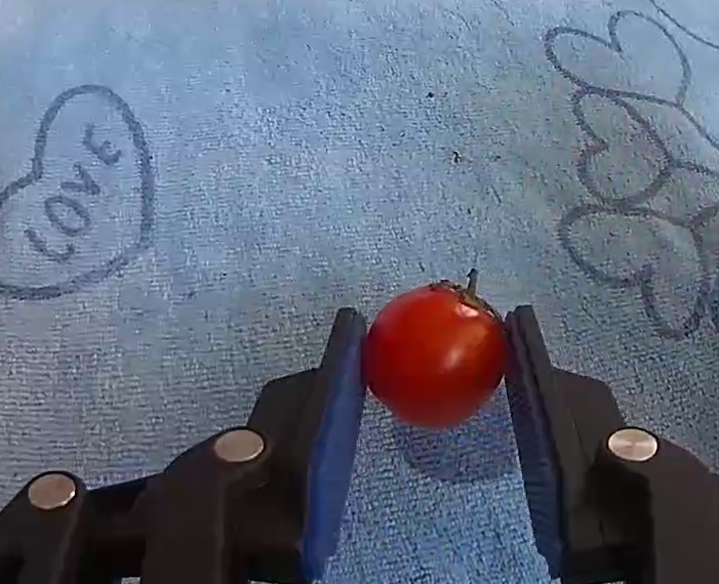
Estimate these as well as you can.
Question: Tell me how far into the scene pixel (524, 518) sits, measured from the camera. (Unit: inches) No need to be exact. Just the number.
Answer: 5

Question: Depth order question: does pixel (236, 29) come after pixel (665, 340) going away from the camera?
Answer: Yes

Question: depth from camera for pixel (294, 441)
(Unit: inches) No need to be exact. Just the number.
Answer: 3

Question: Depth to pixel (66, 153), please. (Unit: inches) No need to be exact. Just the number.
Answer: 7

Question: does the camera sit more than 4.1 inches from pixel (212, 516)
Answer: No

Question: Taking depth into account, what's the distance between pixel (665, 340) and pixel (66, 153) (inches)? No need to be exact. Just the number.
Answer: 7

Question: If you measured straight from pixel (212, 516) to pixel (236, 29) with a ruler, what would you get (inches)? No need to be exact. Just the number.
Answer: 8

